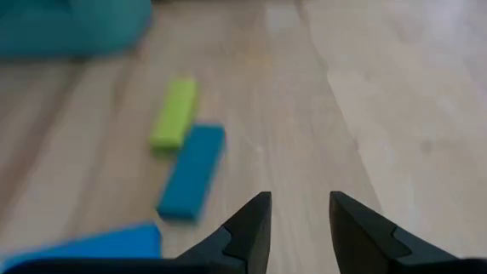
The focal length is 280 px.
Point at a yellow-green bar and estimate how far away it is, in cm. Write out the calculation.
Pixel: (173, 124)
Endpoints: (162, 110), (191, 121)
Size in pixels = √((191 - 162)² + (121 - 110)²) = 31 px
Physical size ≈ 2.5 cm
Depth = focal length × physical size / size in pixels = 280 × 2.5 / 31 = 22.6 cm
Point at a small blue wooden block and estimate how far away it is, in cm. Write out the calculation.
Pixel: (199, 154)
Endpoints: (175, 165), (212, 179)
Size in pixels = √((212 - 175)² + (179 - 165)²) = 40 px
Physical size ≈ 2.6 cm
Depth = focal length × physical size / size in pixels = 280 × 2.6 / 40 = 18.2 cm
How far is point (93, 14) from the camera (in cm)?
25.7
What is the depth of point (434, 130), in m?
0.214
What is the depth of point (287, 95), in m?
0.247
